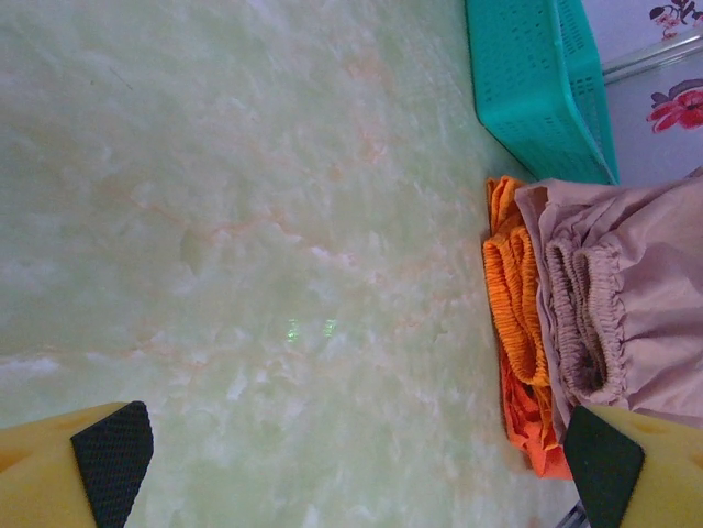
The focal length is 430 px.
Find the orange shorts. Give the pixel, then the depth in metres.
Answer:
(516, 298), 0.445 metres

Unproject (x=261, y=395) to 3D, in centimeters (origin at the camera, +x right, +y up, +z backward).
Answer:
(-4.3, -6.4, -20.8)

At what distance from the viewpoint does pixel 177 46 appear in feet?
0.655

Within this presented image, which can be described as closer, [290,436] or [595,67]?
[290,436]

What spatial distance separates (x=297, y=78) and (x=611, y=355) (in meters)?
0.355

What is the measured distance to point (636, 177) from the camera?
72.0 centimetres

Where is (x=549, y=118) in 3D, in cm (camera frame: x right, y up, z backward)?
(21.3, 15.6, -46.0)

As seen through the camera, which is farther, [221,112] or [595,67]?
[595,67]

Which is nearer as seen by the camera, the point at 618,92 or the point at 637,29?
the point at 637,29

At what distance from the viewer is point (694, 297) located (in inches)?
14.77

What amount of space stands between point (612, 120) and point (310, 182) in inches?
28.62

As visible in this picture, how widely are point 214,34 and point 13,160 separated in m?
0.120

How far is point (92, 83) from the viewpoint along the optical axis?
0.167 metres

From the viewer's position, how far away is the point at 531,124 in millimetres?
484

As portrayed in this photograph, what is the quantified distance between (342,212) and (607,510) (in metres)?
0.221

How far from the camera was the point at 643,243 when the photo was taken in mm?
394

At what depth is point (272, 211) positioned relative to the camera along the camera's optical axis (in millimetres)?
232

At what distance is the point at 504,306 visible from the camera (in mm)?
450

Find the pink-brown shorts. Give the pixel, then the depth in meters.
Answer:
(643,286), 0.385 meters
